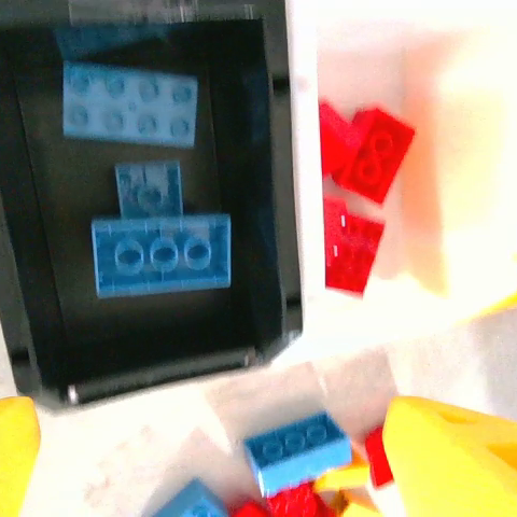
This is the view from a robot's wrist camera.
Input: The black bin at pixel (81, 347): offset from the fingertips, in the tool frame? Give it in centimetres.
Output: 7.1 cm left; 7.5 cm down; 12.3 cm forward
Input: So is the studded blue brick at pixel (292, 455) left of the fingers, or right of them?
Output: right
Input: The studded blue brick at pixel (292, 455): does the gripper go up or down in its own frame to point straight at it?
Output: down
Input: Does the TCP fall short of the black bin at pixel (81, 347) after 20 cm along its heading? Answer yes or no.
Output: no
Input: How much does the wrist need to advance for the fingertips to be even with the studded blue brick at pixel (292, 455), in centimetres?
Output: 12.1 cm
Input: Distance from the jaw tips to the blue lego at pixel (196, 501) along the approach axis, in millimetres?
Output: 106 mm
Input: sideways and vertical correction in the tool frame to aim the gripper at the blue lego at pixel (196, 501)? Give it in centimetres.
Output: 0.8 cm left; 18.5 cm down
